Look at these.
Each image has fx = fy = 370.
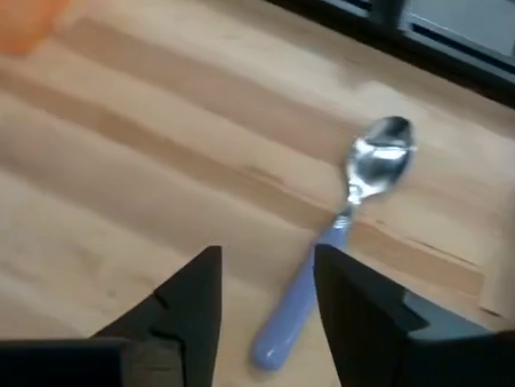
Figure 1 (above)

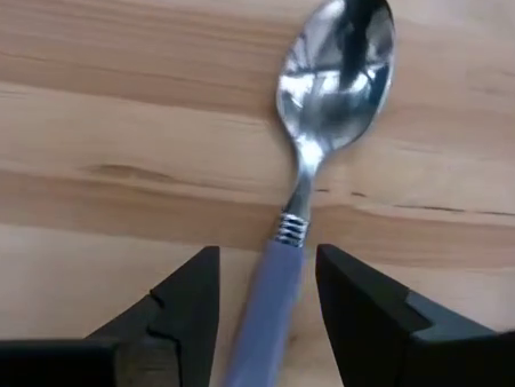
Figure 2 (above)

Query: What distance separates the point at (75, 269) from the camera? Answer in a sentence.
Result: The camera is 116 mm from the point at (75, 269).
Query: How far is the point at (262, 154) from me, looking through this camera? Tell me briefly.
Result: Maybe 129 mm.
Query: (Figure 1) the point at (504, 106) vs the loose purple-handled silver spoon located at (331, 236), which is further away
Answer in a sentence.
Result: The point at (504, 106) is the more distant one.
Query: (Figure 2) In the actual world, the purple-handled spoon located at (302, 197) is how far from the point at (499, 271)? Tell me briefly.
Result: Approximately 82 mm.
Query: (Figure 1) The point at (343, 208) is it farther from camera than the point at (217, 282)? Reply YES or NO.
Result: YES.
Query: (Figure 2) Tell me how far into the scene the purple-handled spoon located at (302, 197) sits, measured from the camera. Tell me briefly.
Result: Roughly 126 mm.
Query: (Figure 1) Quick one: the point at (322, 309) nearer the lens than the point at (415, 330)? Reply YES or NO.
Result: NO.
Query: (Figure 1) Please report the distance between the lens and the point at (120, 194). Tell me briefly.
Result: 213 mm from the camera.
